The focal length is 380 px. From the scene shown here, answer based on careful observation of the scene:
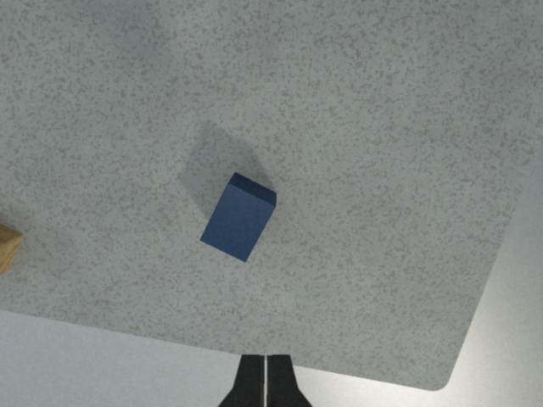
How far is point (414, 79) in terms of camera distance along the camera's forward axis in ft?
0.817

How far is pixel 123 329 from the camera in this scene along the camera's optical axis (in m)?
0.299

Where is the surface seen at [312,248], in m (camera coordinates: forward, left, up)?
(0.280, -0.030, -0.034)

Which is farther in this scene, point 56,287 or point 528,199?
point 56,287

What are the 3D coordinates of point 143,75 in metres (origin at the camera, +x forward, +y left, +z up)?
(0.251, 0.085, 0.085)

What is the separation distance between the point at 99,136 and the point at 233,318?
0.546 feet

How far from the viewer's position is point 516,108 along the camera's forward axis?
0.253 meters

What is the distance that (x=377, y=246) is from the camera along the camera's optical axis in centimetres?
27.9

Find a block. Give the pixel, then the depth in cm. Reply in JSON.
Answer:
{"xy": [239, 217], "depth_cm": 23.6}

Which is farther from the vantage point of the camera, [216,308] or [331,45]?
[216,308]

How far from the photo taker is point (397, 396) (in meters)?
0.312

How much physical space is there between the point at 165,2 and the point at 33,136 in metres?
0.128

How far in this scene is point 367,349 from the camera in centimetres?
30.0

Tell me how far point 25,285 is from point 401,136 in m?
0.301

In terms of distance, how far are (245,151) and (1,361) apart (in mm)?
266

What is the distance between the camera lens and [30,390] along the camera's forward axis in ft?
1.036

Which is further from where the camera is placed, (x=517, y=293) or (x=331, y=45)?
(x=517, y=293)

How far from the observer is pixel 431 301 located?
289 millimetres
